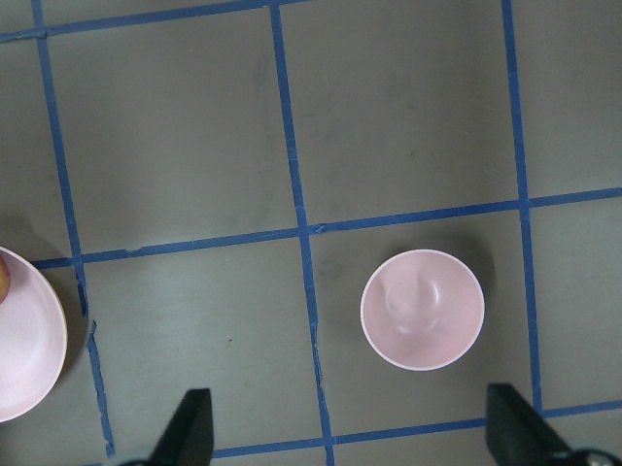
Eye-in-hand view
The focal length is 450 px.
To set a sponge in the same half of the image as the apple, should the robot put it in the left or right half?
Left.
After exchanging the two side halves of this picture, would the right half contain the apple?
Yes.
